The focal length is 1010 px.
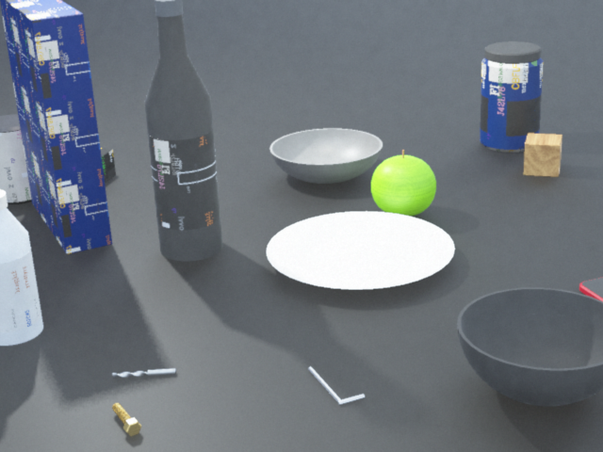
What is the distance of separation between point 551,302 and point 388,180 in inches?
13.52

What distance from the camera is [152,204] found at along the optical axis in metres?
1.36

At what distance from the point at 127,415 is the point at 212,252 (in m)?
0.35

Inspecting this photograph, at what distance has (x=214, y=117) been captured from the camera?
172.4 cm

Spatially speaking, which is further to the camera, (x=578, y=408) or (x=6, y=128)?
(x=6, y=128)

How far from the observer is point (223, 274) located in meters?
1.15

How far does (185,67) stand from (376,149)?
399 millimetres

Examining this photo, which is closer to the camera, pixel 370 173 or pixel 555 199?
pixel 555 199

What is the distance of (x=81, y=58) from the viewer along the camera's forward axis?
114.5 cm

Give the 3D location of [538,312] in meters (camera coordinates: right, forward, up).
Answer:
(0.223, 0.954, -0.081)

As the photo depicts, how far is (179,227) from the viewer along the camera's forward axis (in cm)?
116.9

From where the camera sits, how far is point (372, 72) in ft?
6.40

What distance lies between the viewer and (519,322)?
954mm

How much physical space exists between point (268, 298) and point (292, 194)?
310mm

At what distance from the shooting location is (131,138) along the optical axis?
5.358ft

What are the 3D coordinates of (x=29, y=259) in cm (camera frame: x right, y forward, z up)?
(-27.4, 100.7, -3.4)

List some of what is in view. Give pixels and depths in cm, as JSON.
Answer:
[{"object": "bottle", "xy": [3, 273], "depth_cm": 98.5}, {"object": "jar", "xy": [510, 95], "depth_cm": 145.0}, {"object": "bowl", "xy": [545, 343], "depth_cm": 94.8}]
